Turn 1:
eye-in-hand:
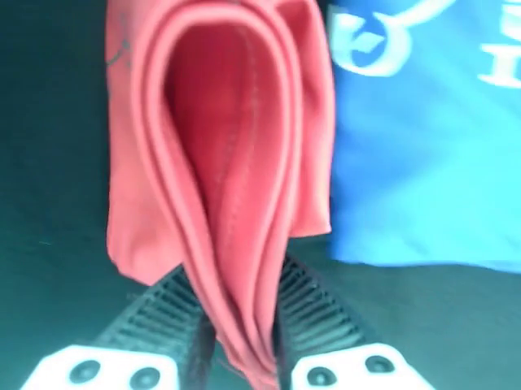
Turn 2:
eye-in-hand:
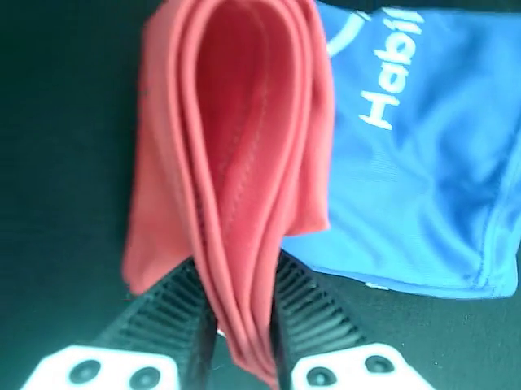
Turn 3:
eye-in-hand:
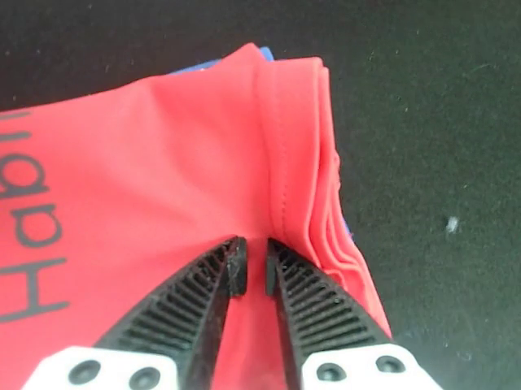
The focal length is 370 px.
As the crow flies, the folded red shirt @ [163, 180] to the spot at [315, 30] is 13.1 centimetres.
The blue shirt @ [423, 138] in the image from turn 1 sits 17.5 centimetres from the camera.
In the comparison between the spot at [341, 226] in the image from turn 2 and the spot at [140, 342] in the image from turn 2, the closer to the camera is the spot at [140, 342] in the image from turn 2.
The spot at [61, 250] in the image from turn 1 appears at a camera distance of 24.0 centimetres.
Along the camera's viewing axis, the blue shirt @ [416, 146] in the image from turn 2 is 23.2 centimetres out.
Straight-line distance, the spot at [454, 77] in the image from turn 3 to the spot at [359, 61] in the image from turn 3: 5.8 centimetres.
